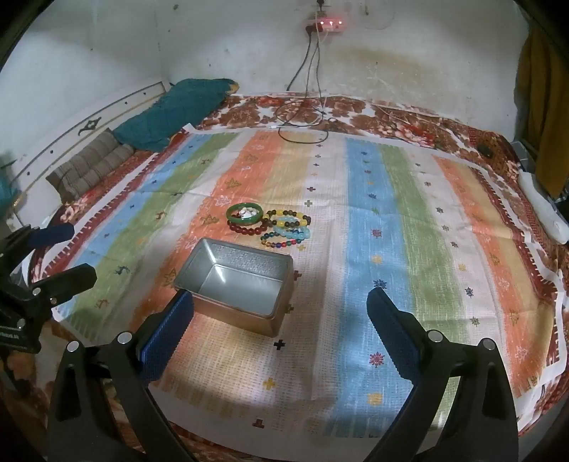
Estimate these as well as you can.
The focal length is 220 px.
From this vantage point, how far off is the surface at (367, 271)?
330 millimeters
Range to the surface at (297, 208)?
443 millimeters
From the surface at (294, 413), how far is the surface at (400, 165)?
659 millimeters
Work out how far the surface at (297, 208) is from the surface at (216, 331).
280 millimeters
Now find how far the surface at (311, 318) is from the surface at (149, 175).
627 millimeters
